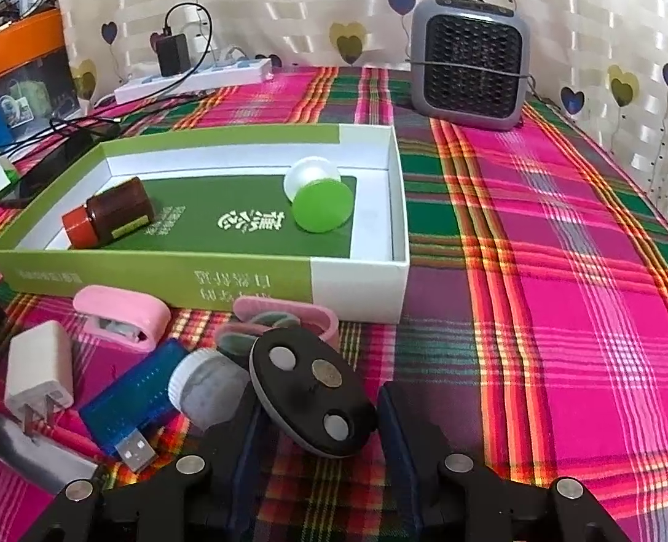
Q1. Can you tell me whether pixel (533, 40) or pixel (326, 217) is closer to the camera? Answer in JSON.
A1. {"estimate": "pixel (326, 217)"}

Q2. Tell me the distance between the camera and pixel (601, 319). (Unit: inches) Answer in JSON.
A2. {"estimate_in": 6.3}

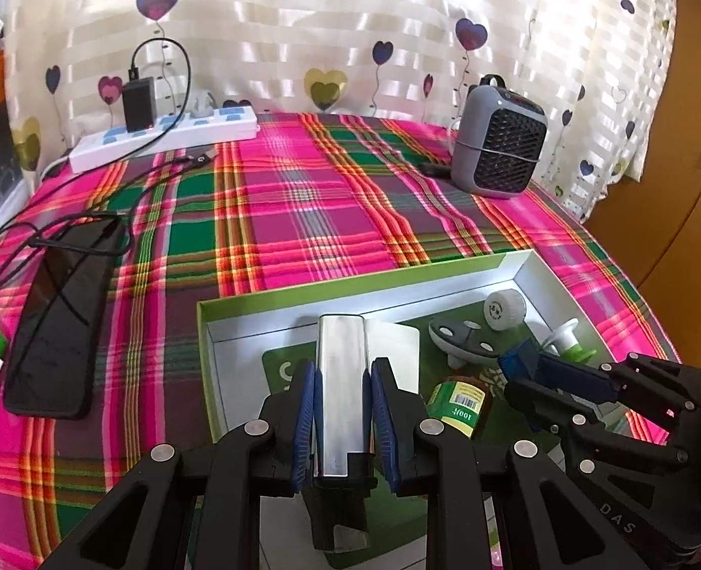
Q3. Can you tell me whether pixel (147, 367) or pixel (397, 68) is closer to the camera? Answer in JSON.
A3. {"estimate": "pixel (147, 367)"}

Q4. Tell me the distance between the camera and pixel (404, 291). (Unit: inches) Answer in JSON.
A4. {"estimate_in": 7.3}

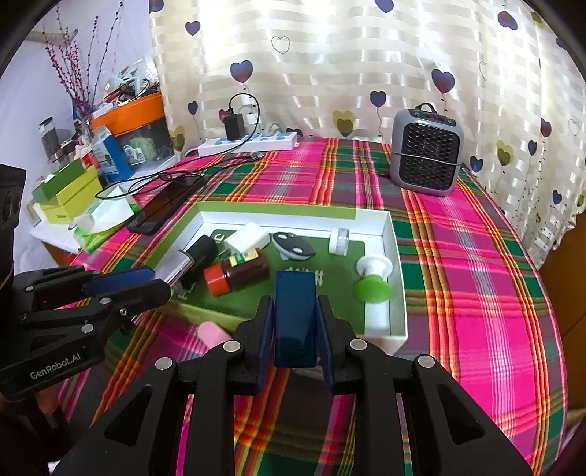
Q5. Can you tell me whether pixel (131, 216) or pixel (249, 331) is closer to the camera? Answer in JSON.
A5. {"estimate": "pixel (249, 331)"}

Q6. Tell me the distance between the camera and pixel (467, 176). (Unit: inches) Answer in JSON.
A6. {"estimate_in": 14.9}

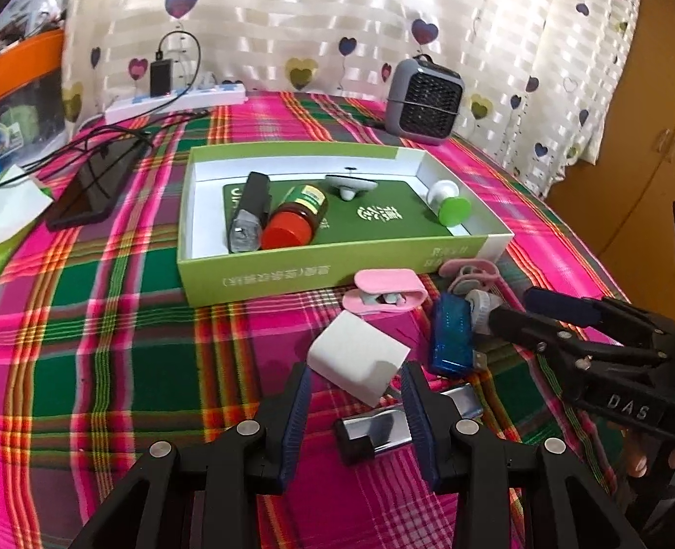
Q7. Can you tell me whether pixel (139, 81) or pixel (500, 293) is closer to the camera? Answer in JSON.
A7. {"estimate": "pixel (500, 293)"}

Q8. Tell me the distance between the camera and pixel (256, 475). (Unit: inches) Answer in JSON.
A8. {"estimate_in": 2.4}

